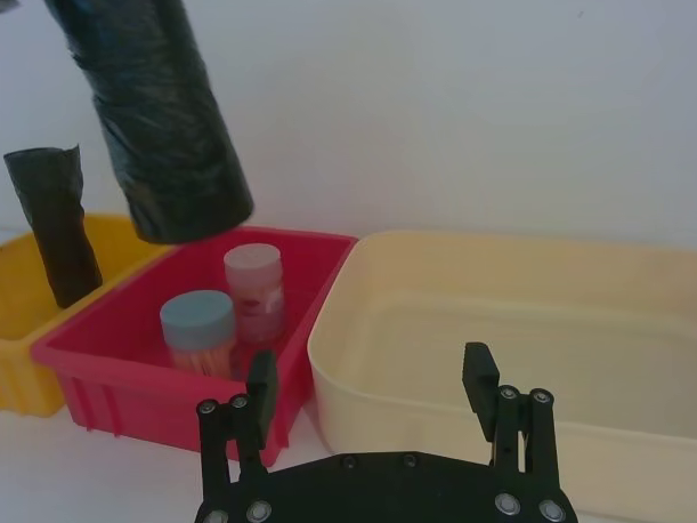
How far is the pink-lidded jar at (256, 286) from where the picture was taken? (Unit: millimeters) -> 379 millimeters
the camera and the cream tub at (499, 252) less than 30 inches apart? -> yes
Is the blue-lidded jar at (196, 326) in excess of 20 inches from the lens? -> no
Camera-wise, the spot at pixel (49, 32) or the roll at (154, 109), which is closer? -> the roll at (154, 109)
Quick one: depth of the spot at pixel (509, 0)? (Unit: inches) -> 14.3 inches
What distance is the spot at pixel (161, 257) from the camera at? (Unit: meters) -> 0.422 meters
